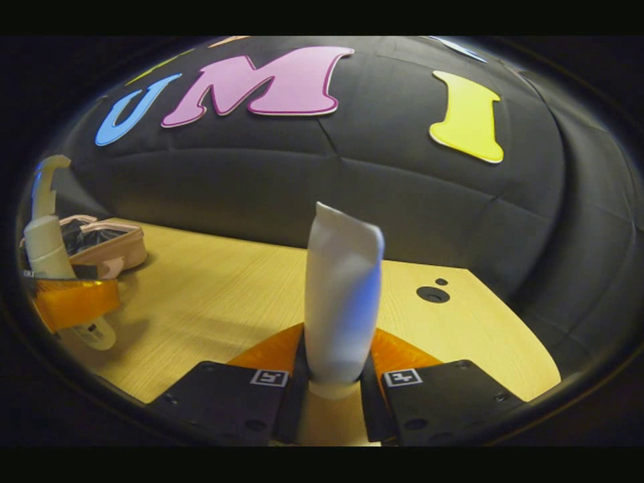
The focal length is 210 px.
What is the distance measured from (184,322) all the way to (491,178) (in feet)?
2.007

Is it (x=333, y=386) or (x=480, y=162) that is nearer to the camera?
(x=333, y=386)

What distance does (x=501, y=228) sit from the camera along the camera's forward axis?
1.152ft

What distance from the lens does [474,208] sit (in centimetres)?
34.3

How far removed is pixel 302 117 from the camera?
29.0cm

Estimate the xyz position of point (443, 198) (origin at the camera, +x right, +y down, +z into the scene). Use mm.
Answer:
(243, -106, 346)

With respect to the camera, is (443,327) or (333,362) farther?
(443,327)

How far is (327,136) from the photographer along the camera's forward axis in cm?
31.0

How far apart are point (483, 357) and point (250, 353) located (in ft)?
0.908

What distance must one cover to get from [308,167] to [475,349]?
1.405ft

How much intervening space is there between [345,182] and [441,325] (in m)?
0.316

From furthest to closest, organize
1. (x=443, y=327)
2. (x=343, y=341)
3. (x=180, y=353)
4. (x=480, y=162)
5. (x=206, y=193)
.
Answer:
1. (x=206, y=193)
2. (x=480, y=162)
3. (x=443, y=327)
4. (x=180, y=353)
5. (x=343, y=341)

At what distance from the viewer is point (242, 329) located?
0.195 metres

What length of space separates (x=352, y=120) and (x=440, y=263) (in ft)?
1.392

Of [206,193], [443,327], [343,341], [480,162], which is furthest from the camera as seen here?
[206,193]

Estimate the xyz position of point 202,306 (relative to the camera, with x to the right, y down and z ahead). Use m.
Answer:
(-0.158, 0.091, 0.217)

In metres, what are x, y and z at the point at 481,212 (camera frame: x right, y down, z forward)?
(0.360, -0.087, 0.344)

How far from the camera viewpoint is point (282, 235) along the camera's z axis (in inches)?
17.74

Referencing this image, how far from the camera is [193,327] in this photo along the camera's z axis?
6.83 inches

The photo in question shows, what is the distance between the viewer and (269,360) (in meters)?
0.081

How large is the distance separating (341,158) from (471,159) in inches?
10.70

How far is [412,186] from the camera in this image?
1.132ft

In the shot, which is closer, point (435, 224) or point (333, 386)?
point (333, 386)
